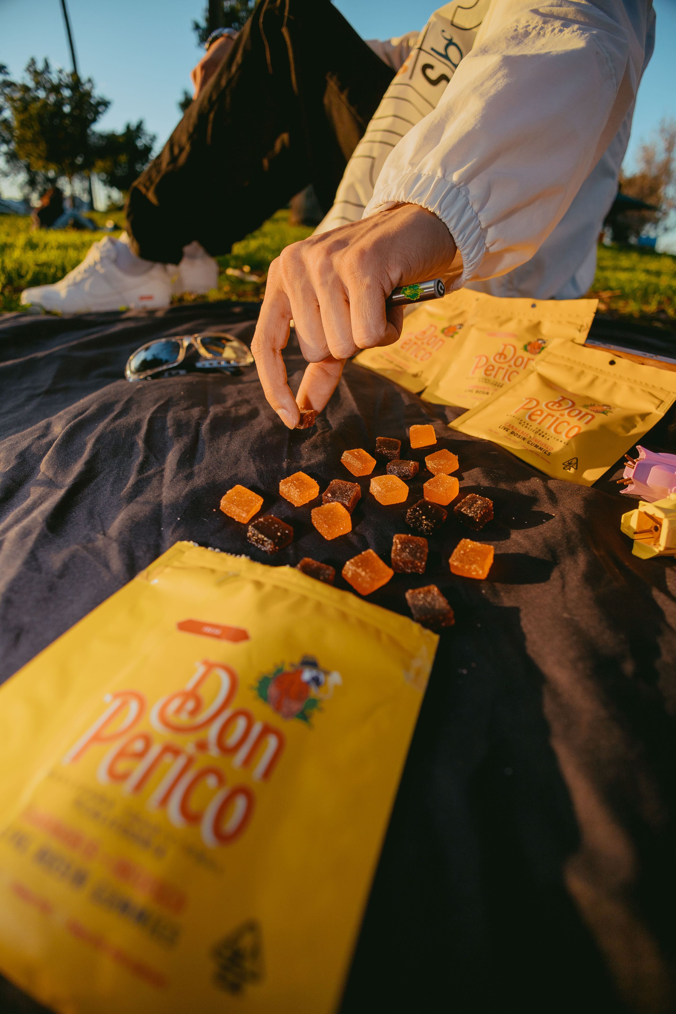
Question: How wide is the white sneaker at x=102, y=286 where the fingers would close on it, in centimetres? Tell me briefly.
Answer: 11.2 centimetres or so.

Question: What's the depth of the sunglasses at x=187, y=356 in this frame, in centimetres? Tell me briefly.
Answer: Depth: 60.5 centimetres.

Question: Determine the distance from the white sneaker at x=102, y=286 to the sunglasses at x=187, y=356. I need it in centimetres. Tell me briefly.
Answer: 36.6 centimetres

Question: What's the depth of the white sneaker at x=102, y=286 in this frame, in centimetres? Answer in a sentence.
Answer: The camera is 85.0 centimetres from the white sneaker at x=102, y=286.

